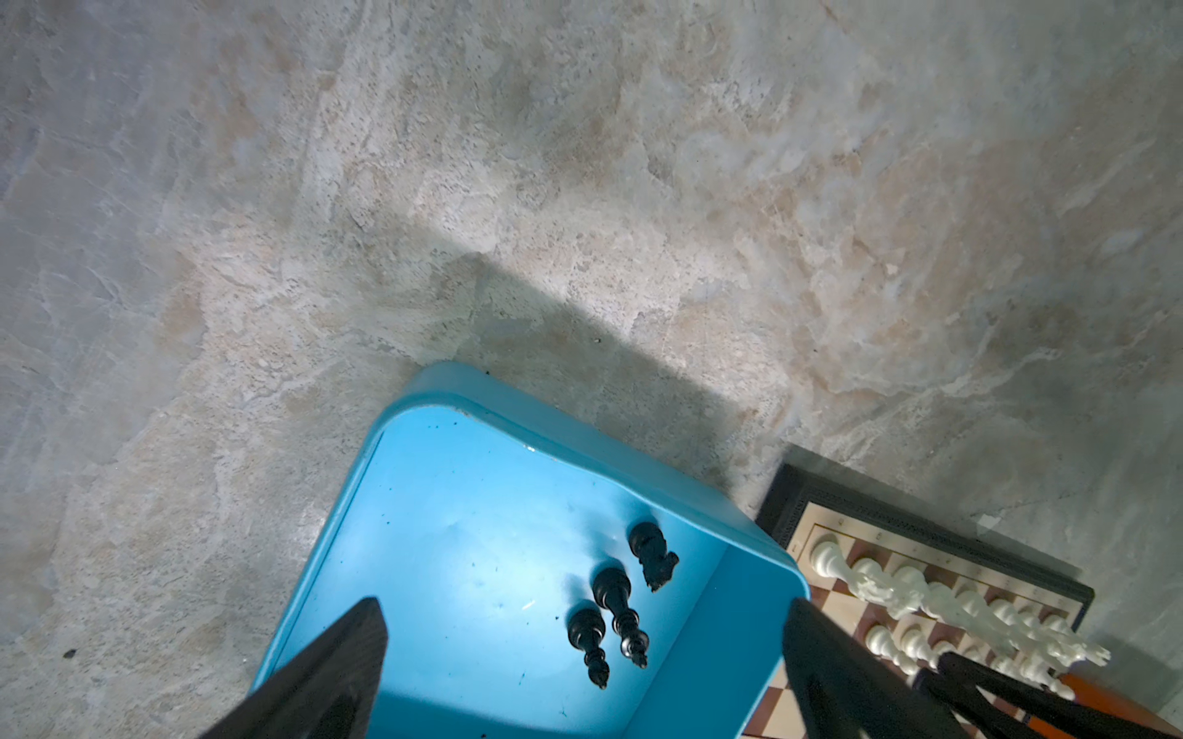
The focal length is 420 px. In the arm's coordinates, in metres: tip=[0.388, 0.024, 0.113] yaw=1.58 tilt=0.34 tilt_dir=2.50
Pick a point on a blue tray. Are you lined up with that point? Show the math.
Blue tray: pixel (448, 487)
Where the gripper would land: (531, 453)
Error right in the image ≈ -0.037 m
Error up in the image ≈ -0.012 m
Image right, in the arm's axes = (cos(yaw), sin(yaw)) = (cos(1.58), sin(1.58)) = (-0.009, 1.000)
Image up, in the arm's axes = (-sin(yaw), cos(yaw)) = (-1.000, -0.009)
Move = error right × image right + error up × image up = -0.037 × (-0.009, 1.000) + (-0.012) × (-1.000, -0.009) = (0.012, -0.037) m
New position = tip + move = (0.388, 0.024) + (0.012, -0.037) = (0.400, -0.013) m
Distance to move = √(0.012² + (-0.037)²) = 0.039 m
Lined up (within 0.02 m)? 0.039 ≥ 0.02, so no
